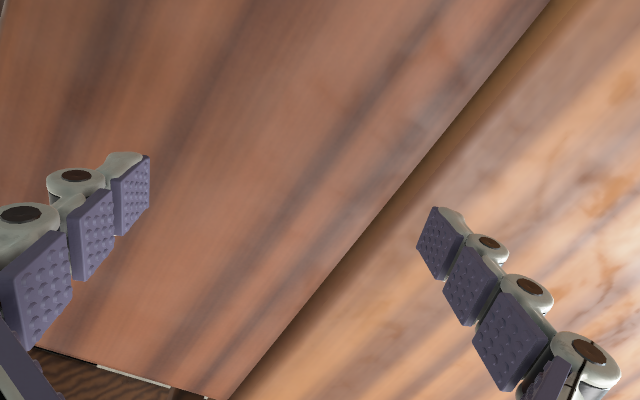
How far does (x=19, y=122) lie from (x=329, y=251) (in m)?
0.17

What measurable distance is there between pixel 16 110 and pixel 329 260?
0.582 ft

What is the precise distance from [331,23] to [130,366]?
258 millimetres

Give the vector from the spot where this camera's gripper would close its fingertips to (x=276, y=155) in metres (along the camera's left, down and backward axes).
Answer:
(0.013, -0.026, -0.037)

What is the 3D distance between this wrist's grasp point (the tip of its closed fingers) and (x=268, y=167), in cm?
4.8

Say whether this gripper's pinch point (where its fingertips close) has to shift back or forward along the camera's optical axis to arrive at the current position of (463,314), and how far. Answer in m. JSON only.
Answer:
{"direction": "back", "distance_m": 0.028}

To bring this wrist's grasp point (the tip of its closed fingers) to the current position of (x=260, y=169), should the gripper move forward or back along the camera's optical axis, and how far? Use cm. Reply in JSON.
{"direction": "forward", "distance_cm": 4.0}

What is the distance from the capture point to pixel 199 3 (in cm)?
15.2

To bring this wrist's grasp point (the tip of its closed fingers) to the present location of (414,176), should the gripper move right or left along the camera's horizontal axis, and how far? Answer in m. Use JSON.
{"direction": "right", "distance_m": 0.063}

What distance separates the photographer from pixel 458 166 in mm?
187

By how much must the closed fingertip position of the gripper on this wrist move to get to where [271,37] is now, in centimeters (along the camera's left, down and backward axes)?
(1.2, -7.6, -1.1)

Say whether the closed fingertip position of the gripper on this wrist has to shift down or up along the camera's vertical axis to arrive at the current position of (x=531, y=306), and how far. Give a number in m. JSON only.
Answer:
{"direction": "down", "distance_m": 0.029}

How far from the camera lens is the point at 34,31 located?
152 mm

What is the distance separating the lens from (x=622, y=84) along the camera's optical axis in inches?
6.84

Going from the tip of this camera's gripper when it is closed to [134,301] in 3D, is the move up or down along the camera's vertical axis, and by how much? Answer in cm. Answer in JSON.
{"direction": "down", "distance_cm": 6.2}

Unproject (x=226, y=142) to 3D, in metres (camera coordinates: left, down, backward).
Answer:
(0.048, -0.029, -0.181)

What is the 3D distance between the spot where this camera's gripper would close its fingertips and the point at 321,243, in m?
0.07

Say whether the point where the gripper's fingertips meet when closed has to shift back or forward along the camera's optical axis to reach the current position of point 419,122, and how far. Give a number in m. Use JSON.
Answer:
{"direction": "forward", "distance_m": 0.035}

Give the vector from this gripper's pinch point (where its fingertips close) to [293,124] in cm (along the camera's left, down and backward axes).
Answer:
(0.3, -4.1, -3.0)

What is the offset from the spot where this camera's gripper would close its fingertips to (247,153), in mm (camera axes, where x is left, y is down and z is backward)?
(28, -27, -35)
